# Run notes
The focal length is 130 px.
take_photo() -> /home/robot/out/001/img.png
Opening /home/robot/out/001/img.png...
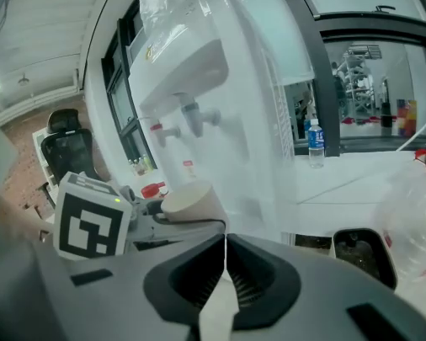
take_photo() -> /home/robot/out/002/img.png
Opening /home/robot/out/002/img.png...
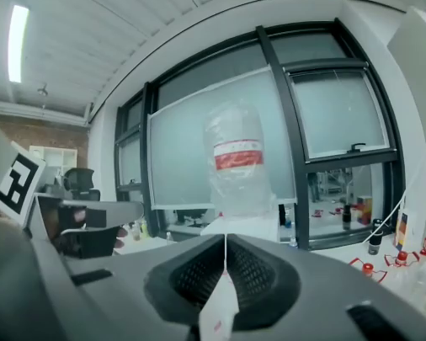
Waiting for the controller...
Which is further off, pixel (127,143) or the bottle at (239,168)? Pixel (127,143).
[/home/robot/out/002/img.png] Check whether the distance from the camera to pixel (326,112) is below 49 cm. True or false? False.
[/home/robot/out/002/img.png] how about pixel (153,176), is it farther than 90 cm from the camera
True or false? True.
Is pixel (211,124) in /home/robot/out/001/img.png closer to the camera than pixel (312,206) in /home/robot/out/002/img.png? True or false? True.
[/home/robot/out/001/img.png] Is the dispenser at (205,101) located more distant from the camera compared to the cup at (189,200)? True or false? True.
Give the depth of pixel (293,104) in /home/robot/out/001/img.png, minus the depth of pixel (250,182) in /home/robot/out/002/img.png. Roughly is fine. 25 cm.
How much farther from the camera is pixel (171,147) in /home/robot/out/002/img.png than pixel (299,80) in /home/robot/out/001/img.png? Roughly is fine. 89 cm.
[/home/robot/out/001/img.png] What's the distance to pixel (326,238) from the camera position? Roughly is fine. 40 cm.
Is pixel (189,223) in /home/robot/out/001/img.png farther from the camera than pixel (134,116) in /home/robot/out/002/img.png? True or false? False.
